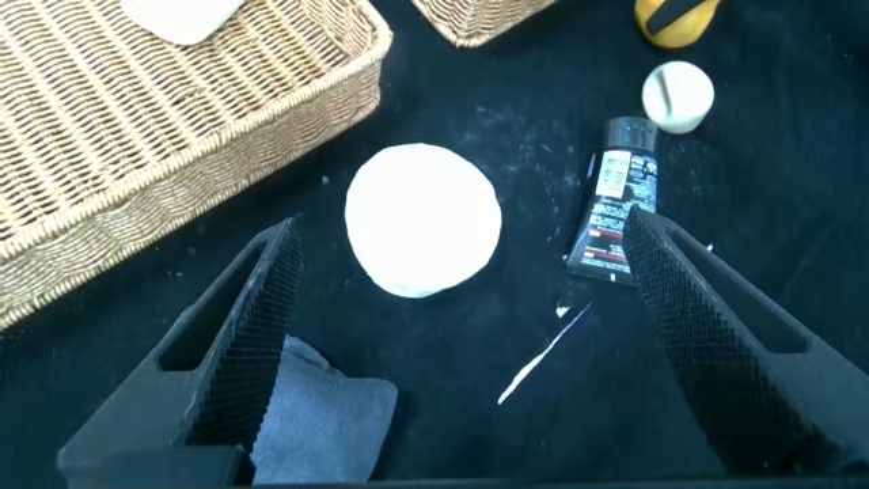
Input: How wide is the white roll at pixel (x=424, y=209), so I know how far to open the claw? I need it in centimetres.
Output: Maybe 10.5 cm.
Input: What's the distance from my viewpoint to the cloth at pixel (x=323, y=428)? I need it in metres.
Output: It's 0.229 m away.
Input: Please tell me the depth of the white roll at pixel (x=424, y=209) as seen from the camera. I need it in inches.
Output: I'd estimate 11.4 in.
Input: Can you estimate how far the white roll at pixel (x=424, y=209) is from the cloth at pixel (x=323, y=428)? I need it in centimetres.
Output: Around 14.4 cm.
